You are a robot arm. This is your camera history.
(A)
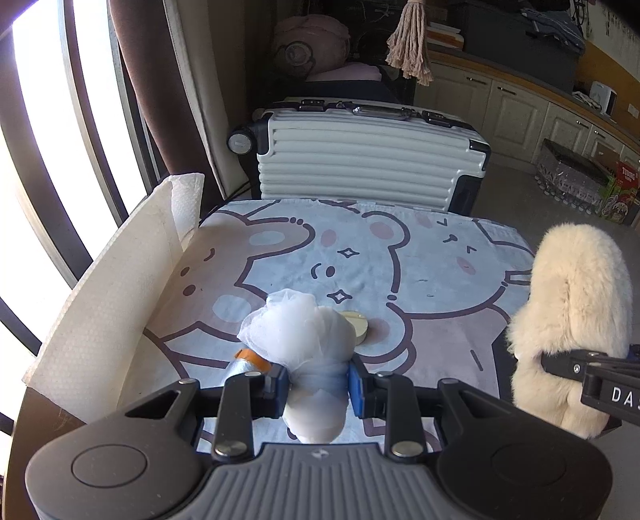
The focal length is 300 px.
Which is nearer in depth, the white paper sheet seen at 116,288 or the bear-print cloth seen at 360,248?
The white paper sheet.
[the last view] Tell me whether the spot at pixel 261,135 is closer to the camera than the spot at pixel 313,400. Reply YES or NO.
NO.
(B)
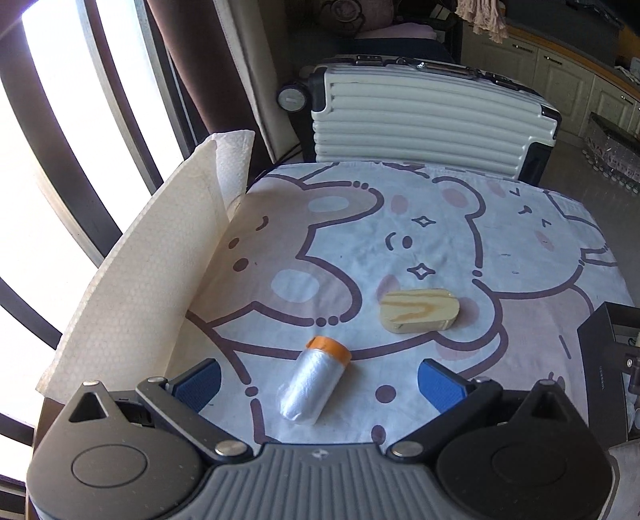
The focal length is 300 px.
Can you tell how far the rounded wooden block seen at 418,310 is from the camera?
12.7 inches.
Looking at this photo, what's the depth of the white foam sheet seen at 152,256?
11.7 inches.
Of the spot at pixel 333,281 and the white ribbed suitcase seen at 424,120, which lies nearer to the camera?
The spot at pixel 333,281.
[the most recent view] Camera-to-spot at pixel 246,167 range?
18.7 inches.
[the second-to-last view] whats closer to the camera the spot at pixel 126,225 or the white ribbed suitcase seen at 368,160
The spot at pixel 126,225.
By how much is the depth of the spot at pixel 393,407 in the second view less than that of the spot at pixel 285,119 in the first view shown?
8.7 inches.
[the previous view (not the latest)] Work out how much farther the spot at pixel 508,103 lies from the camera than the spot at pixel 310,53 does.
17.2 inches.
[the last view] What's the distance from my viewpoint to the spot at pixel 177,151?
19.7 inches.
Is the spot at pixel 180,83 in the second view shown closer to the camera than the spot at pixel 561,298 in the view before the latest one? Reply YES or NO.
NO.
